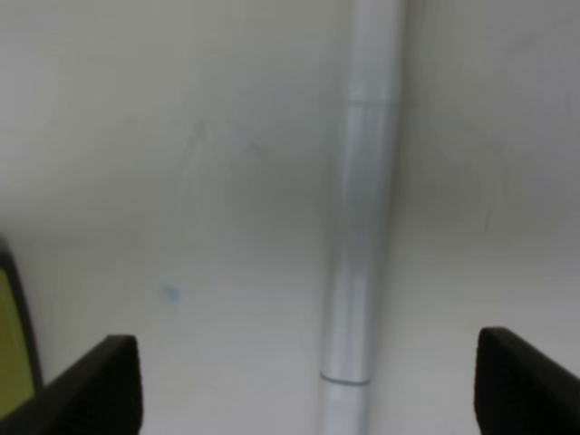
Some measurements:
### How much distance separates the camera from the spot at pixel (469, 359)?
approx. 176 millimeters

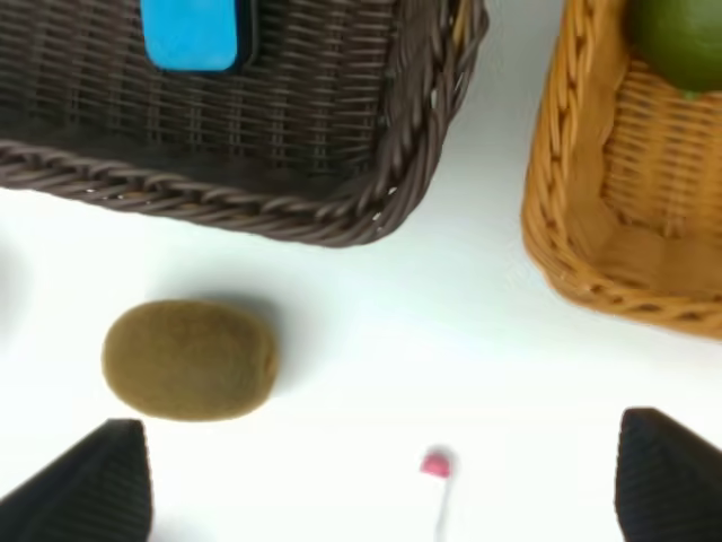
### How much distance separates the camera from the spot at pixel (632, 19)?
approx. 272 millimeters

